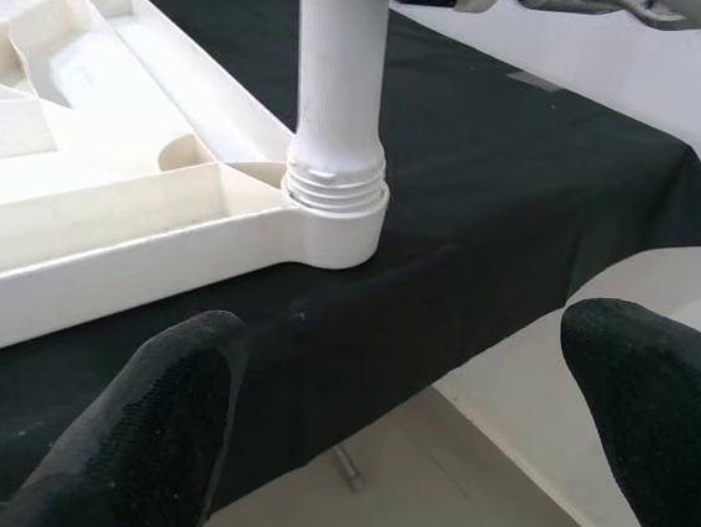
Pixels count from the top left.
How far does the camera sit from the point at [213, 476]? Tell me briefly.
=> 8.3 cm or so.
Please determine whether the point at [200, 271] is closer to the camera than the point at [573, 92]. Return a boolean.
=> True
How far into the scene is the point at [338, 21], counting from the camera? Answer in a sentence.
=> I'd say 22.5 cm.
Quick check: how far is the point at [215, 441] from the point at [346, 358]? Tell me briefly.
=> ~22.3 cm
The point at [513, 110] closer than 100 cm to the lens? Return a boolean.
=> True
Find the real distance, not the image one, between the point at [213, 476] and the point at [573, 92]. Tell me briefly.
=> Straight line: 65.5 cm.
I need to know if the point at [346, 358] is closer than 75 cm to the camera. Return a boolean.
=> True
